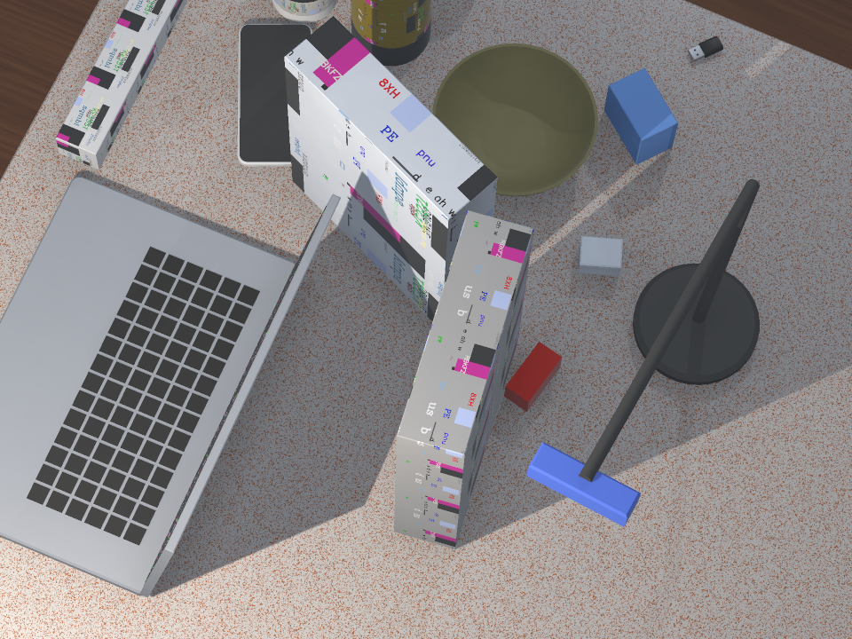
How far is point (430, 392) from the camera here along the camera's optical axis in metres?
2.369

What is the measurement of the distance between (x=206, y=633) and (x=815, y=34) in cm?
130.3

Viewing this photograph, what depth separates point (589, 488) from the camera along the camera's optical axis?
2.359 m

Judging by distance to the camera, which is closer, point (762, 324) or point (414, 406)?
point (414, 406)

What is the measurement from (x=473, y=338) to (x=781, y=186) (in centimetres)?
48.6

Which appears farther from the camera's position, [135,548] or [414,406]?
[135,548]

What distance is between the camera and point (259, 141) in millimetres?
2742

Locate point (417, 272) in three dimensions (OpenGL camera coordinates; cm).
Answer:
(-0.8, 4.2, -261.8)

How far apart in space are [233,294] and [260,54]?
245 millimetres

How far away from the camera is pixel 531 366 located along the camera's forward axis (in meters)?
2.649

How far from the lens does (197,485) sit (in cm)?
241.0

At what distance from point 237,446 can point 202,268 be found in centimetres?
17.2

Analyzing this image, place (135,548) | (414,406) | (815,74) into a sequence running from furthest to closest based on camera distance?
(815,74) > (135,548) > (414,406)

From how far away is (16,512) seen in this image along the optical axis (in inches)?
102.82

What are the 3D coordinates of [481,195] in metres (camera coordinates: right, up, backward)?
(0.047, 0.104, -2.451)

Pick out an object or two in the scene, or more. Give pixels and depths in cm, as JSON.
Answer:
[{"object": "bowl", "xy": [520, 115], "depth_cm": 276.1}, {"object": "block", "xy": [532, 376], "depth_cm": 264.6}]

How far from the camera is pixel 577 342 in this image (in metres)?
2.689

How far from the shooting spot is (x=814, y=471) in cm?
265.1
